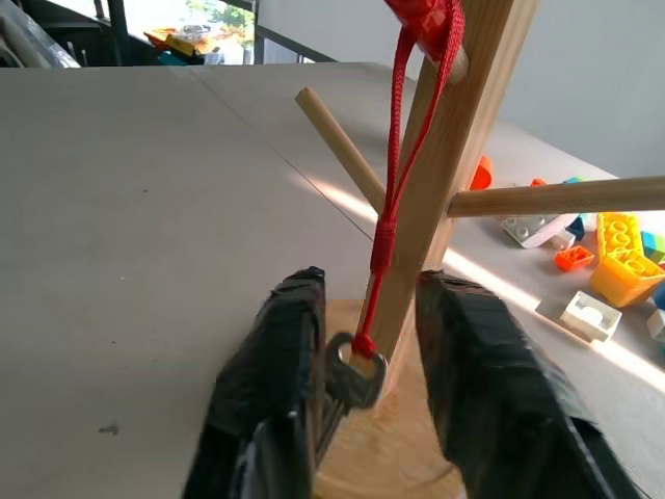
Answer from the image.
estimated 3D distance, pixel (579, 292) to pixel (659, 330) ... 0.06 m
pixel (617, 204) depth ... 0.12 m
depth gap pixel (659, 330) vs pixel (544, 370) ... 0.24 m
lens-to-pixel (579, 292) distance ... 0.31 m
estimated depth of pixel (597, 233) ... 0.38 m
